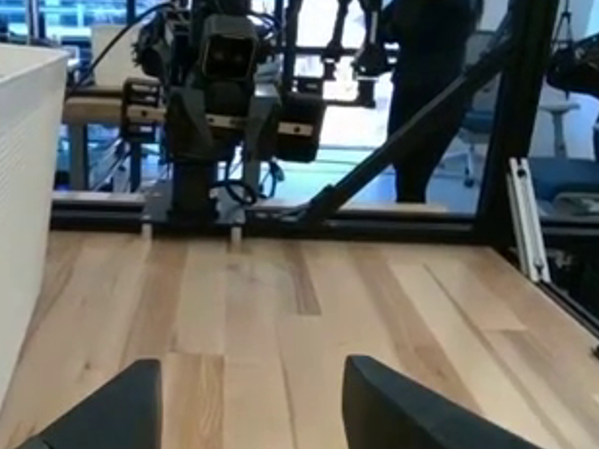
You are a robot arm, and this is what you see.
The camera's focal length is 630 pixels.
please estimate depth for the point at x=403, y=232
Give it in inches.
31.7
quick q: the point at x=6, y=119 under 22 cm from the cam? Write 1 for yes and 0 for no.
0
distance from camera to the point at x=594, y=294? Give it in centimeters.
86.3
